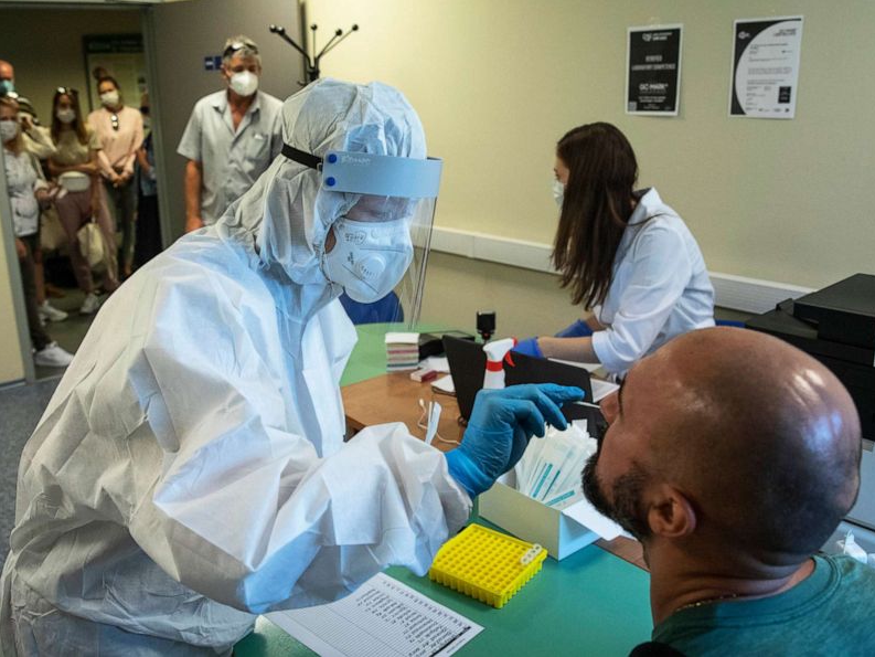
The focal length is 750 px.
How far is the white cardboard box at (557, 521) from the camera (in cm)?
138.7
